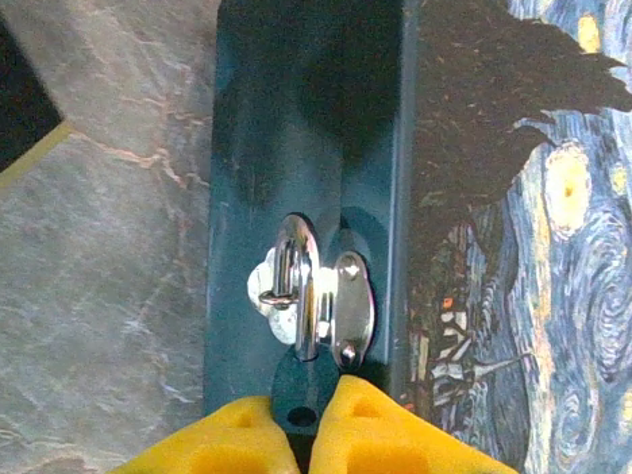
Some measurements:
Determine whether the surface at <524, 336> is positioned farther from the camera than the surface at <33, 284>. no
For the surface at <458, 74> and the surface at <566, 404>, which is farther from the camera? the surface at <566, 404>
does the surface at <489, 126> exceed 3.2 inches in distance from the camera yes
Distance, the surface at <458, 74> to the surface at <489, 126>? around 0.6 inches
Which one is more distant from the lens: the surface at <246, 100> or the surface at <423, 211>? the surface at <246, 100>
